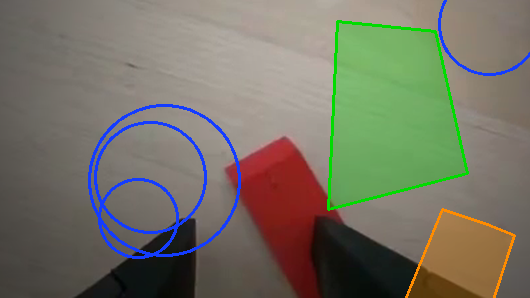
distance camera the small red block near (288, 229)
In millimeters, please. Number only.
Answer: 112
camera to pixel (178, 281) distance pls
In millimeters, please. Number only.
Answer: 78
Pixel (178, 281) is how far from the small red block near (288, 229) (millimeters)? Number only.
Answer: 40
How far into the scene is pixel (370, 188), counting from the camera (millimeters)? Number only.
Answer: 117
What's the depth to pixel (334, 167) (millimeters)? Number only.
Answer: 118
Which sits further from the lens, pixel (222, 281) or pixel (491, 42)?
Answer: pixel (491, 42)
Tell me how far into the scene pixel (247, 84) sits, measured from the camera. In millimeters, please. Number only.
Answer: 123
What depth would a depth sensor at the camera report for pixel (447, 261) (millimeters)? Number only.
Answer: 113
